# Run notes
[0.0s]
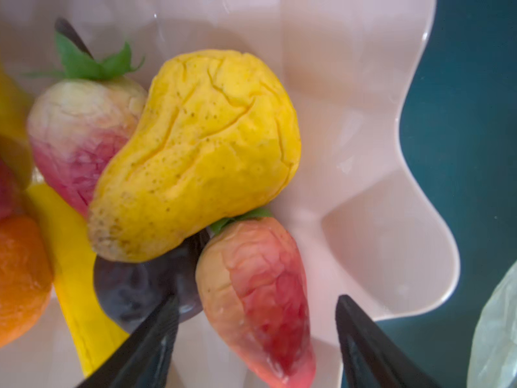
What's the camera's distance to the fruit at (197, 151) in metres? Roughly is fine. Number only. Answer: 0.07
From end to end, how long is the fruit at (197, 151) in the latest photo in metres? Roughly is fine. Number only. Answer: 0.07
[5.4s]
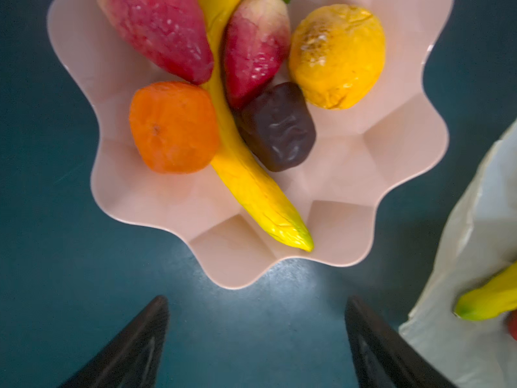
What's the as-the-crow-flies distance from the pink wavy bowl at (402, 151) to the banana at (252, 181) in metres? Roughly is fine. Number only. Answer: 0.12
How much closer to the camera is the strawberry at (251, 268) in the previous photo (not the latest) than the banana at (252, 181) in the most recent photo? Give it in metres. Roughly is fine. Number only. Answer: 0.08
